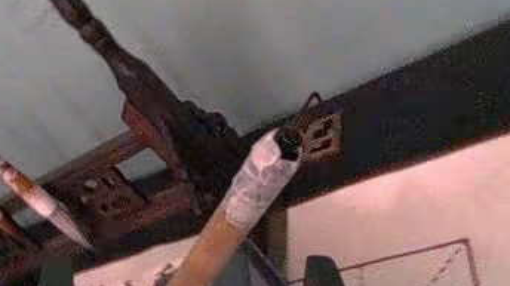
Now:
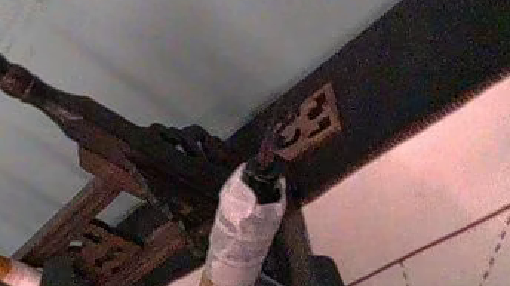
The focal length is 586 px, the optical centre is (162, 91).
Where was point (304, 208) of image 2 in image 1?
[290, 209]
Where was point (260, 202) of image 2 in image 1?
[282, 157]
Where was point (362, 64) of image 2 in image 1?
[370, 103]
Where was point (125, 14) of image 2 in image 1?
[181, 5]
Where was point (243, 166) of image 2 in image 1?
[278, 130]
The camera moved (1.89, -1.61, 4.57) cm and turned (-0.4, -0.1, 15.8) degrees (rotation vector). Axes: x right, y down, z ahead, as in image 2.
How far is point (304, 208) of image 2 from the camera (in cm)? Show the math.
In image 1: (290, 209)
Lens distortion: small
Corrected for the turn = (290, 209) rotated by (0.4, 0.1, -15.8) degrees = (318, 165)
Disparity in y = 165 - 208 = -43 px
Pixels from centre = 165 - 91 = 74 px
Depth = (focal length × move down - pixels from centre × move ahead) / disparity = (586 × (-1.61) - 74 × 4.57) / (-43) = (-943.46 - 338.18) / (-43) = -1281.64 / (-43) = 29.8 cm
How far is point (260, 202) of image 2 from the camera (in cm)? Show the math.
In image 1: (282, 157)
Lens distortion: small
Corrected for the turn = (282, 157) rotated by (0.4, 0.1, -15.8) degrees = (296, 118)
Disparity in y = 118 - 202 = -84 px
Pixels from centre = 118 - 91 = 27 px
Depth = (focal length × move down - pixels from centre × move ahead) / disparity = (586 × (-1.61) - 27 × 4.57) / (-84) = (-943.46 - 123.39) / (-84) = -1066.85 / (-84) = 12.7 cm
